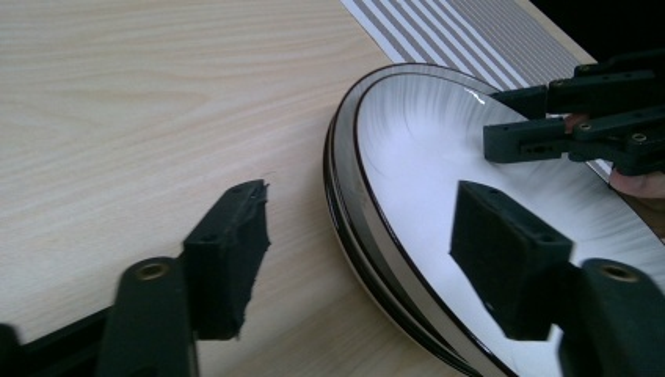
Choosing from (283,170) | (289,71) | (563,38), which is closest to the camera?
(283,170)

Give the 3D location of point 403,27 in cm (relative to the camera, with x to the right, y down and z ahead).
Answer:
(6.8, -14.8, 31.4)

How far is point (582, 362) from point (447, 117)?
0.176m

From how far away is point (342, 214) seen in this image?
0.455ft

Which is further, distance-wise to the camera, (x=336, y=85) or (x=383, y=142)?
(x=336, y=85)

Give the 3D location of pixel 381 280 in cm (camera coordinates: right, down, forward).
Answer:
(1.9, 3.4, 12.6)

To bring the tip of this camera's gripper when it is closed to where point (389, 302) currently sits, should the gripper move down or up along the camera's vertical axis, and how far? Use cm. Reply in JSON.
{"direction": "down", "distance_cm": 3.7}

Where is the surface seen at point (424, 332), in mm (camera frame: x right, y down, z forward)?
(34, 53, 123)

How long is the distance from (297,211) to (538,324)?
4.85 inches

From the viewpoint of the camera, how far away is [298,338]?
5.73 inches

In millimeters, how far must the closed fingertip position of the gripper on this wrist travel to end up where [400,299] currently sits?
38

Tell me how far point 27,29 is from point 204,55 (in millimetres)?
87

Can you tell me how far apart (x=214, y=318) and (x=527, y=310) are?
6.6 centimetres

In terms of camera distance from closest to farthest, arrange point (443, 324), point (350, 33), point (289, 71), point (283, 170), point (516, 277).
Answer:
point (516, 277) < point (443, 324) < point (283, 170) < point (289, 71) < point (350, 33)

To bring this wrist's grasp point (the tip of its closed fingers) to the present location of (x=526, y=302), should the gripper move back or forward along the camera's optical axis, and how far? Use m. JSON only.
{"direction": "back", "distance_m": 0.042}

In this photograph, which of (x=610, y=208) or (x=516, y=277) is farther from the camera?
(x=610, y=208)

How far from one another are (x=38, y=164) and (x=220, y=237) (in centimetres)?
13.0

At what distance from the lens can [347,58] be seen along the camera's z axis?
25.8 cm

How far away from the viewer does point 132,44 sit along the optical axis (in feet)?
0.644

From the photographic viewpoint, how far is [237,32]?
0.232 meters

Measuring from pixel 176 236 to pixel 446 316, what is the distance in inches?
4.59

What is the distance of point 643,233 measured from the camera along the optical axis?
0.624 ft

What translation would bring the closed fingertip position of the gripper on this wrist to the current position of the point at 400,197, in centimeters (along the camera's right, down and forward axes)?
(2.7, -0.2, 7.2)

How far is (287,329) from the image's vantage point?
14.6 centimetres

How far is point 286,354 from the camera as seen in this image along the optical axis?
141 millimetres

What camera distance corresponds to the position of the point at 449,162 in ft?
0.698

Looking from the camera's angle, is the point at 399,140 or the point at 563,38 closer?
the point at 399,140
